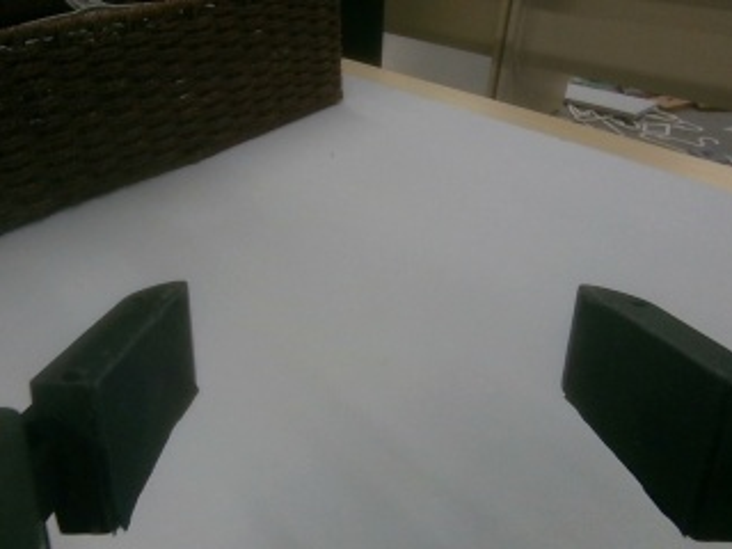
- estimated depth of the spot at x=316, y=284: 29.4 cm
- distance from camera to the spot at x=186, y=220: 34.5 cm
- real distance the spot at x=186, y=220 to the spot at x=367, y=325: 16.3 cm
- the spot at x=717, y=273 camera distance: 30.8 cm
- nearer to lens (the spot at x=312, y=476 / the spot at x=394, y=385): The spot at x=312, y=476
